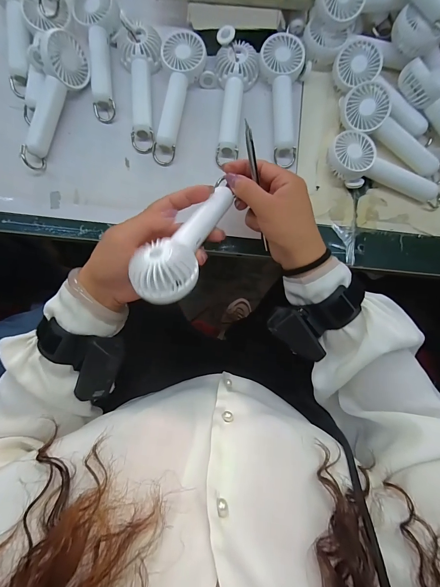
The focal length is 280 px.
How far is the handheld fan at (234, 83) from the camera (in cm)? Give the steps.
Endpoints: (234, 41), (236, 159)
Physical size ~ 15.4 cm
Size in pixels = sqrt((236 - 234)**2 + (159 - 41)**2) = 118 px
Depth = focal length * physical size / size in pixels = 280 * 15.4 / 118 = 36.5 cm
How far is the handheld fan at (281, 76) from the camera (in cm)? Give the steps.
Endpoints: (282, 32), (282, 167)
Physical size ~ 17.8 cm
Size in pixels = 167 - 32 = 135 px
Depth = focal length * physical size / size in pixels = 280 * 17.8 / 135 = 36.9 cm
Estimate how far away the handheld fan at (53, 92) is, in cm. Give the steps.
Endpoints: (64, 28), (41, 170)
Physical size ~ 17.7 cm
Size in pixels = sqrt((64 - 41)**2 + (170 - 28)**2) = 144 px
Depth = focal length * physical size / size in pixels = 280 * 17.7 / 144 = 34.4 cm
